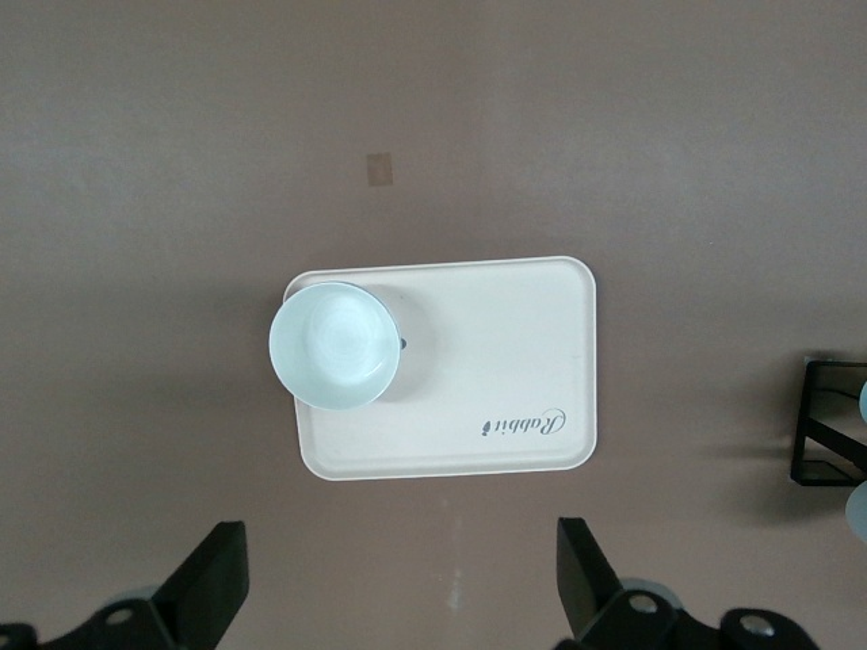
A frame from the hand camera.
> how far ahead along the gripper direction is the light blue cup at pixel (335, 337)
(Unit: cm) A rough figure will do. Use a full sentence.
Measured along the approach axis, the fingertips are short of the light blue cup at pixel (335, 337) by 35 cm.
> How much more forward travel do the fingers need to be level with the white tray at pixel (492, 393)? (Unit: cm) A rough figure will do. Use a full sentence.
The fingertips would draw even with the white tray at pixel (492, 393) after a forward move of 37 cm.
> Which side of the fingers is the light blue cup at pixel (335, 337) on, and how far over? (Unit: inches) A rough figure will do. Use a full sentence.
Seen from the wrist camera, the light blue cup at pixel (335, 337) is offset from the fingertips by 4 in left.
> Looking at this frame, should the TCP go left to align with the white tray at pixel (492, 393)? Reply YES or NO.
NO
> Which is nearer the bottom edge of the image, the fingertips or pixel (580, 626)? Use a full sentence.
Pixel (580, 626) is closer to the bottom edge than the fingertips.
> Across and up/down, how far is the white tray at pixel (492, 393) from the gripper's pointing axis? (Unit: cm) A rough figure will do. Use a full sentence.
In the gripper's frame, pointing the fingers straight at the white tray at pixel (492, 393) calls for a shift of 7 cm right and 3 cm down.
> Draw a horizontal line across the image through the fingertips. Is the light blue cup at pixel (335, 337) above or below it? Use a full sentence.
In the image, the light blue cup at pixel (335, 337) is above the fingertips.
